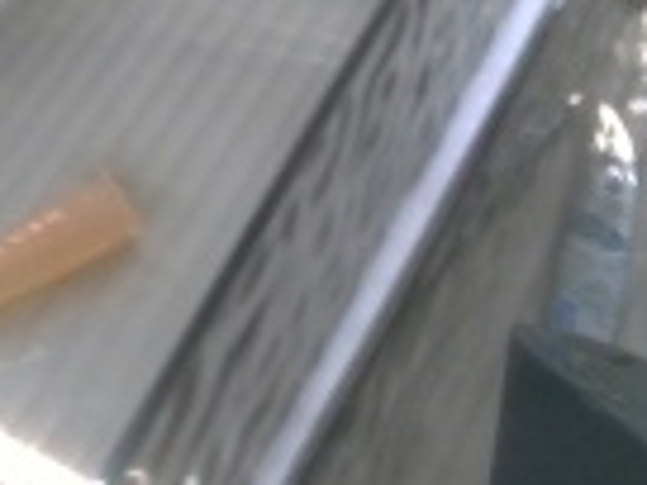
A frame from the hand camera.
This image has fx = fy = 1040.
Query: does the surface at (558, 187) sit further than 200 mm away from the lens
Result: yes
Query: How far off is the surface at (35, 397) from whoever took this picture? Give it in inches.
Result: 9.6 in
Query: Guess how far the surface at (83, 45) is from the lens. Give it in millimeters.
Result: 318 mm
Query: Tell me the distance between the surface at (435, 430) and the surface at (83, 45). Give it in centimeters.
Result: 16.5 cm
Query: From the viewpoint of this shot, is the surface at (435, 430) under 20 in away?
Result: yes
